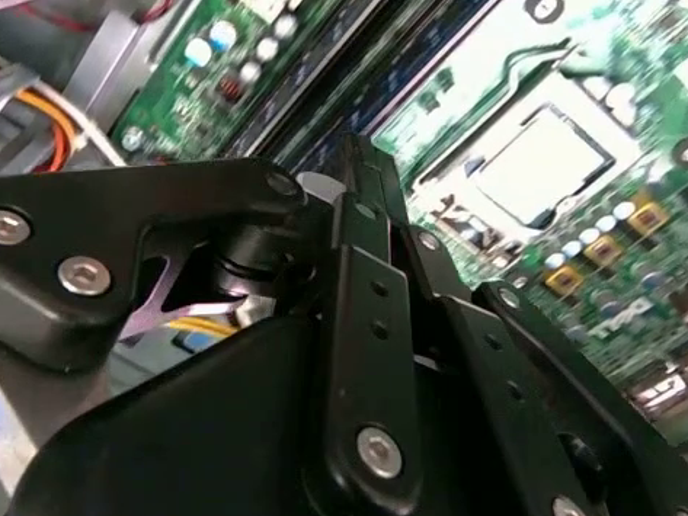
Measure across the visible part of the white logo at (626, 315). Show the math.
Actual size ≈ 2.5 cm
Edge pixels: (594, 336), (648, 301)
Size in the image = √((648 - 594)² + (336 - 301)²) = 64 px
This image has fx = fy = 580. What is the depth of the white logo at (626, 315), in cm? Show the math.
Depth = focal length · actual size / size in the image = 580 · 2.5 / 64 = 22.7 cm
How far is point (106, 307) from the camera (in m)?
0.072
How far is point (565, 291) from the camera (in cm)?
22.2
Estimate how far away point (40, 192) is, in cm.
8.4
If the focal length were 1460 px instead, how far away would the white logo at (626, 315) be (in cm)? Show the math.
Depth = focal length · actual size / size in the image = 1460 · 2.5 / 64 = 57.0 cm
